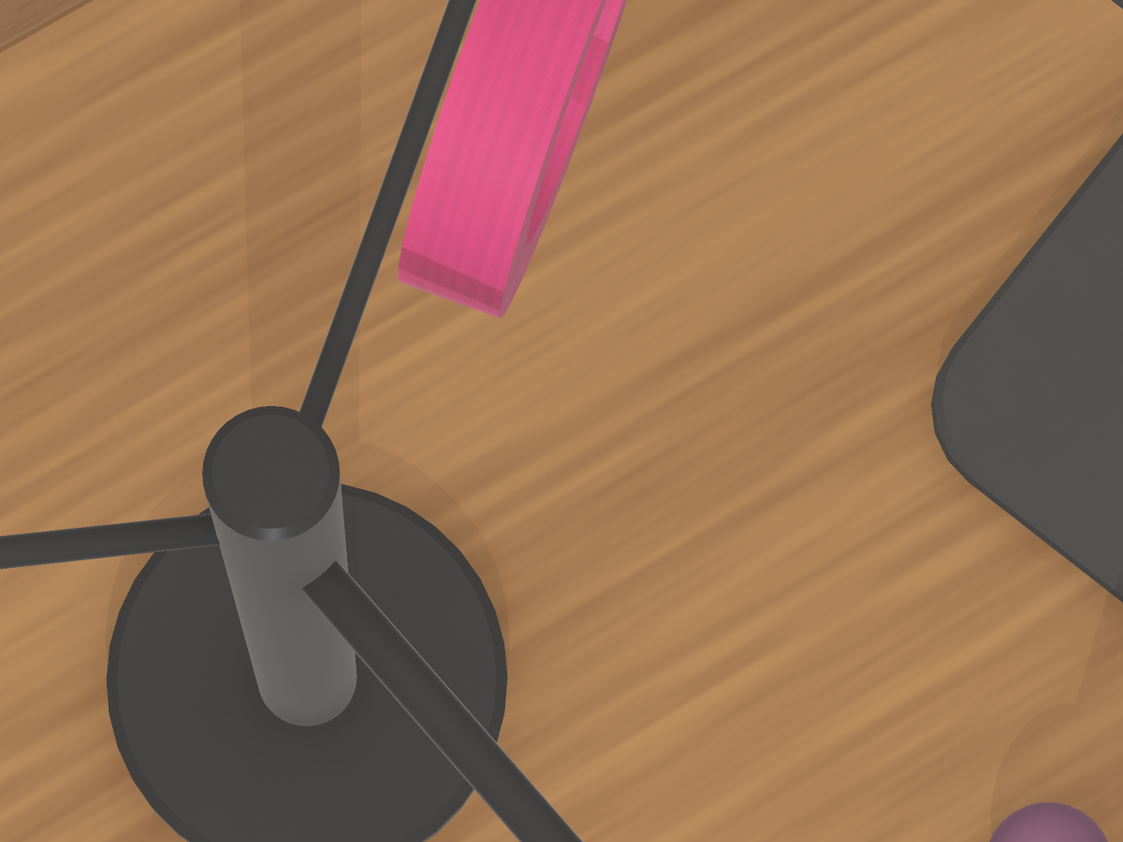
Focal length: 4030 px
Question: In this photo, does the surface at (x=211, y=528) lie less than 56 centimeters from the point the shot was taken from?
A) Yes
B) No
Answer: B)

Question: the depth at the surface at (x=780, y=659)?
A) 107 centimeters
B) 51 centimeters
C) 464 centimeters
D) 222 centimeters
Answer: A)

Question: Let me know the depth of the surface at (x=144, y=272).
A) 27 centimeters
B) 214 centimeters
C) 108 centimeters
D) 54 centimeters
Answer: C)

